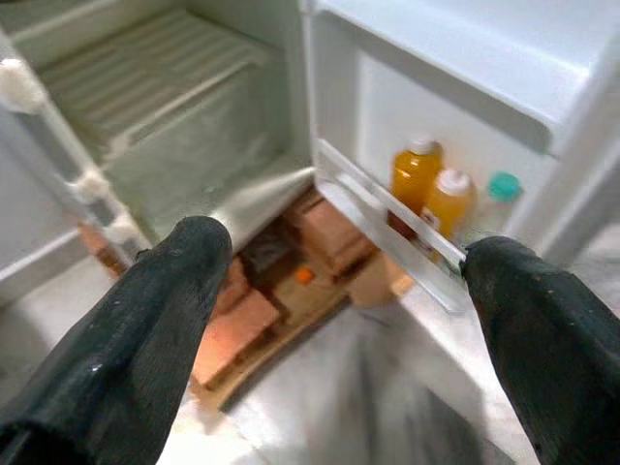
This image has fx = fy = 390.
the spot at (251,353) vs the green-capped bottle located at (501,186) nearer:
The green-capped bottle located at (501,186).
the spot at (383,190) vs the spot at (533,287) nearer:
The spot at (533,287).
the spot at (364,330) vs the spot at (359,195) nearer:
The spot at (359,195).
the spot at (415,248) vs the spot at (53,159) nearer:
The spot at (53,159).
